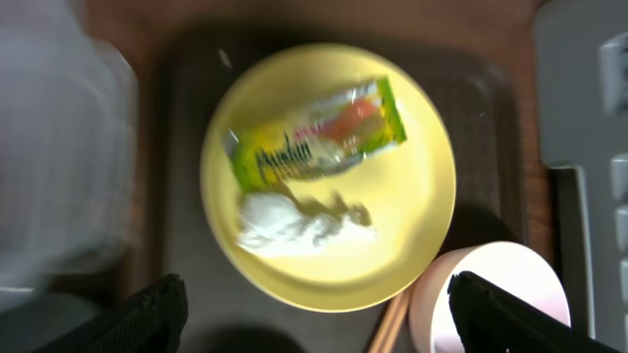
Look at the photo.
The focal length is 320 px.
Is the separation between the yellow plate at [399, 182] and the tool tip below 40 centimetres?
yes
In the image from the wrist camera, what shift lines the gripper up on the large brown serving tray at [465, 86]?
You'd go 13.5 centimetres right and 1.9 centimetres up.
What's the lateral misalignment of the snack wrapper at [310, 142] relative to the jaws?
I'd say 0.4 centimetres left.
Approach-axis distance from fingertips to the large brown serving tray at [465, 86], please.
The large brown serving tray at [465, 86] is 22.3 centimetres ahead.
Going 31 centimetres along the direction the fingers point: short of the snack wrapper at [310, 142] still?
no
